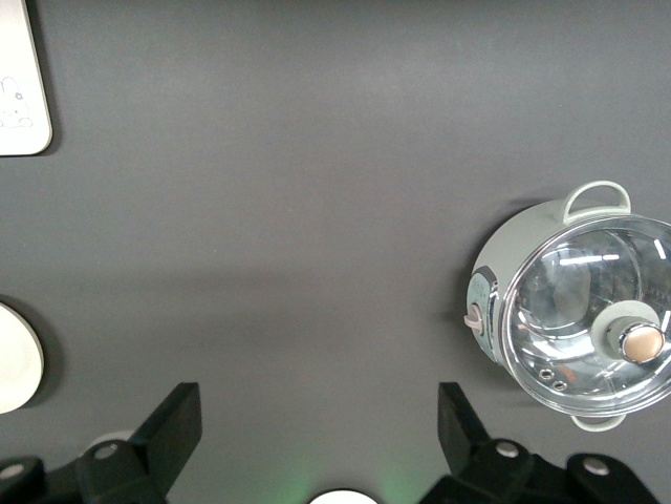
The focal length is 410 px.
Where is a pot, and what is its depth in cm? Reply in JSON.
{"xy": [569, 293], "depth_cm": 54.4}
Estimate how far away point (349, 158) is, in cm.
54.0
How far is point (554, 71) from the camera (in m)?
0.507
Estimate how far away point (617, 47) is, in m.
0.499
